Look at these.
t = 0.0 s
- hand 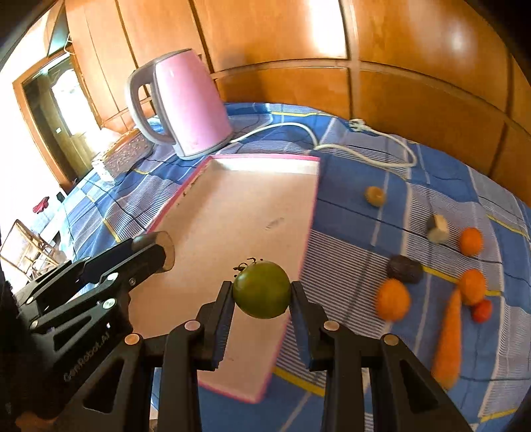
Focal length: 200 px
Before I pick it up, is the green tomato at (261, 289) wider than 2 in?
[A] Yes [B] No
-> B
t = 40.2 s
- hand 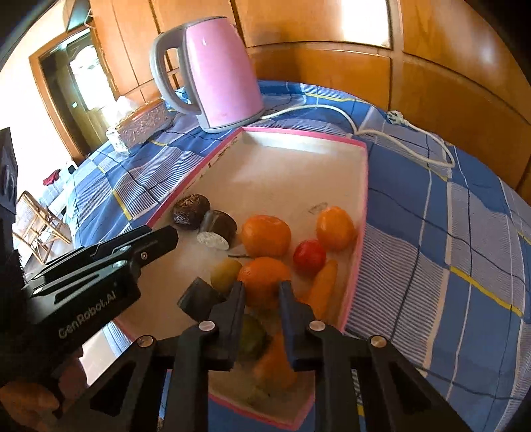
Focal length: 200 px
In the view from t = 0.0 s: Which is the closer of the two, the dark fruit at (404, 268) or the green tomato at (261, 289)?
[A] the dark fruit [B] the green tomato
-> B
